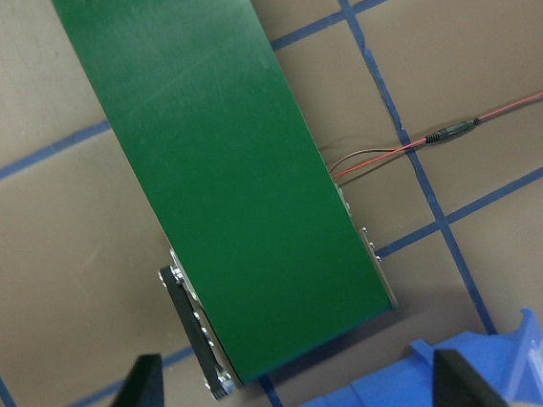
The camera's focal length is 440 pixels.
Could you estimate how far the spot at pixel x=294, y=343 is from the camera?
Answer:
~0.387 m
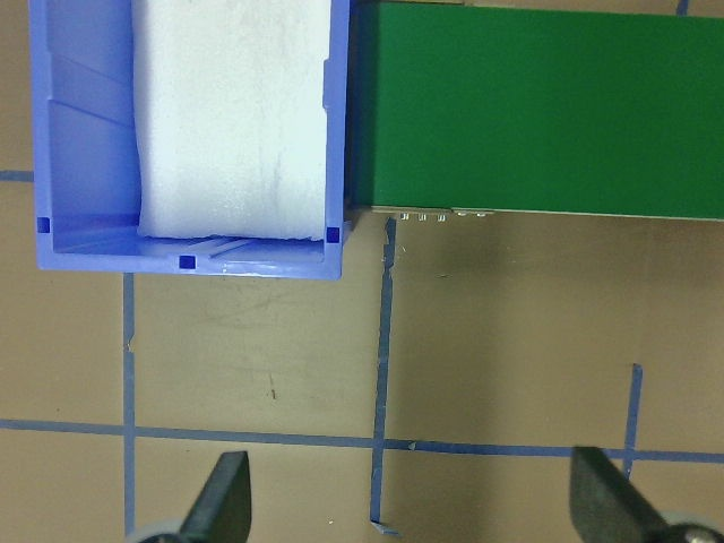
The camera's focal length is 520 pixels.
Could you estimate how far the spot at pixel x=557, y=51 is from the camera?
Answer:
~0.385 m
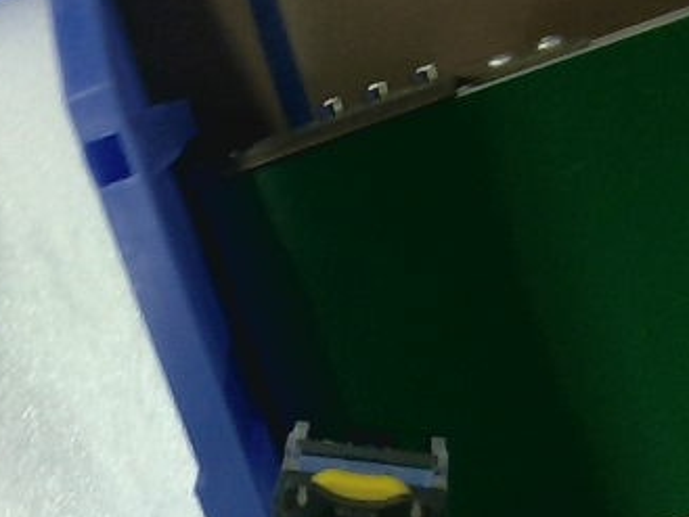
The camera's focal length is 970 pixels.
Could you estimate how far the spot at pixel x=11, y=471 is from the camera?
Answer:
~0.338 m
